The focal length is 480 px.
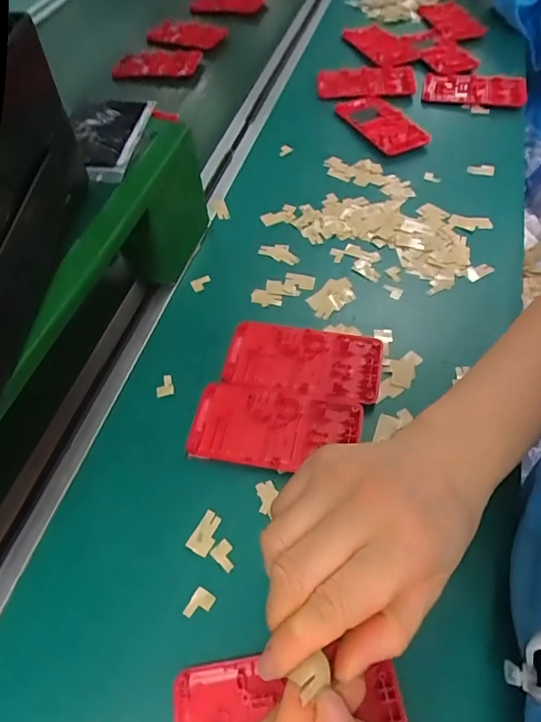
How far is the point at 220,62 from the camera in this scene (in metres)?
0.834

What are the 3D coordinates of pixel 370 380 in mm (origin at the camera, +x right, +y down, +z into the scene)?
(76, 15, 366)

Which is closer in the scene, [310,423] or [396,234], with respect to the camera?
[310,423]

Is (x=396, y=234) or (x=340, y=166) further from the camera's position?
(x=340, y=166)

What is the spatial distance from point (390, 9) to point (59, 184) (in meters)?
0.733

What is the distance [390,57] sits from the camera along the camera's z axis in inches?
27.00

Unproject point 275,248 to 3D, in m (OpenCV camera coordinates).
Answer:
(0.005, -0.110, 0.473)

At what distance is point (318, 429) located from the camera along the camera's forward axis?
1.176 ft

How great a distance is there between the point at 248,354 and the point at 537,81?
27.82 inches

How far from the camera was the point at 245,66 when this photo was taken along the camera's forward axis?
91.4cm

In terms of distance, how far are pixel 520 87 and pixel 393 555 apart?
2.134 ft

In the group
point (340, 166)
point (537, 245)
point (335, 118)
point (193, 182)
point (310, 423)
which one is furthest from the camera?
point (537, 245)

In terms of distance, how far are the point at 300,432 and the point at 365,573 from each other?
17.7 centimetres

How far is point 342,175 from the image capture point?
53.9 centimetres

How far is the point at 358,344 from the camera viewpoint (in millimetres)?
399

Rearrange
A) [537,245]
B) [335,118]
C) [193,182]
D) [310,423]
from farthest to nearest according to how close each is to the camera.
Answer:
[537,245]
[335,118]
[193,182]
[310,423]

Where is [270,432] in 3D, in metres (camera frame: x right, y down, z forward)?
(0.000, 0.053, 0.356)

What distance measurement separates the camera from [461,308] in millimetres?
435

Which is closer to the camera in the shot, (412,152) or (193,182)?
(193,182)

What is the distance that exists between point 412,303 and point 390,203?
13.4 centimetres

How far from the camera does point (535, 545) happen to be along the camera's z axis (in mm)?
254

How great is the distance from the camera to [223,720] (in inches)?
10.27

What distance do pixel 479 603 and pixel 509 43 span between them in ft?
2.634
